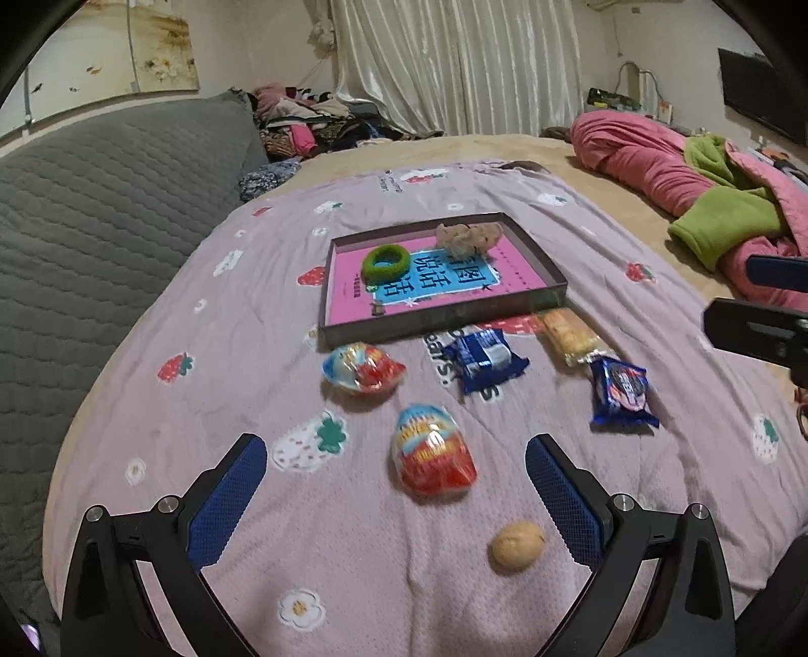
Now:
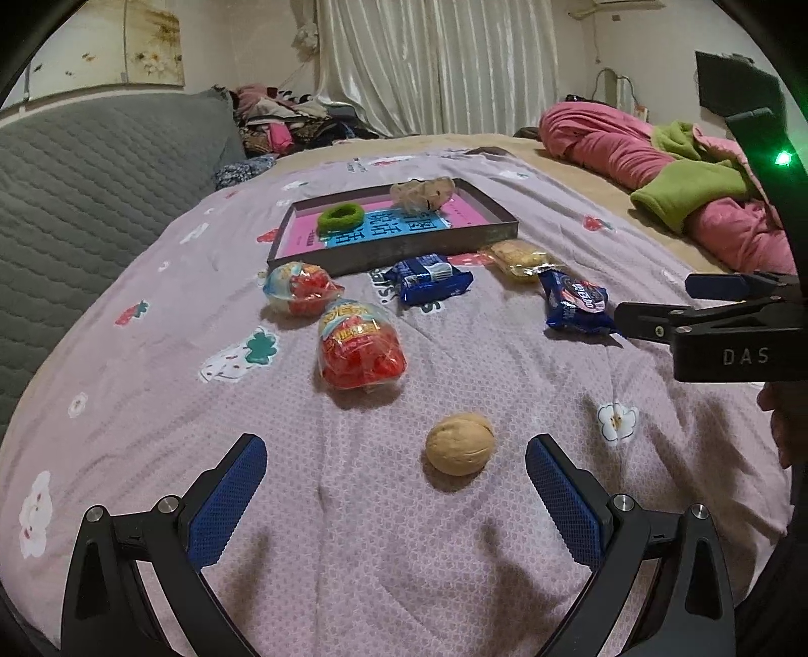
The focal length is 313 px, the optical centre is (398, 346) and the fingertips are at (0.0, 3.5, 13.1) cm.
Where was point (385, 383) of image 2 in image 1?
[458, 489]
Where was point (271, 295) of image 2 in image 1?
[336, 381]
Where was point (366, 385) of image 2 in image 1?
[442, 492]
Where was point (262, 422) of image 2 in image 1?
[348, 517]
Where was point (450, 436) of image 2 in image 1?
[513, 547]
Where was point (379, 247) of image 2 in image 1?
[433, 315]
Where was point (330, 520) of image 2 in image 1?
[421, 605]
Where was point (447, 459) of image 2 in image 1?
[509, 560]
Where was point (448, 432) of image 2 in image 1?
[511, 543]
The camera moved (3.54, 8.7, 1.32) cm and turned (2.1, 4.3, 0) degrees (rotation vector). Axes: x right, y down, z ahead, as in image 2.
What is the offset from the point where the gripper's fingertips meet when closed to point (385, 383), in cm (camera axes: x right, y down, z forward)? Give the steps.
In image 1: (458, 489)
Lens distortion: too large to triangulate
Depth ≈ 18.8 cm
Right of the camera = (x − centre x) × depth / focal length = (385 − 398) × 18.8 / 313 = -0.8 cm
Down from the camera = (y − centre y) × depth / focal length = (383 − 346) × 18.8 / 313 = 2.2 cm
Offset = (right, down, depth) − fingertips = (-0.8, 2.2, 18.8) − (0.0, 3.5, 13.1) = (-0.8, -1.3, 5.7) cm
Is that point where the fingertips would close? no
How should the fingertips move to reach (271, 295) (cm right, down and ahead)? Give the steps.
In image 1: (336, 381)
Lens distortion: small
Without the rotation = (336, 381) rotated by (-2.1, -4.3, 0) degrees = (311, 393)
Shift in y = 393 − 295 = 98 px
Pixels from centre = 393 − 346 = 47 px
Depth = (focal length × move down − pixels from centre × move ahead) / shift = (313 × 8.7 − 47 × 1.32) / 98 = (2723.1 − 62.04) / 98 = 2661.06 / 98 = 27.2 cm
Right of the camera ≈ -11.8 cm
Down from the camera ≈ -4.7 cm
Offset = (right, down, depth) − fingertips = (-11.8, -4.7, 27.2) − (0.0, 3.5, 13.1) = (-11.8, -8.2, 14.1) cm
Is that point where the fingertips would close? no
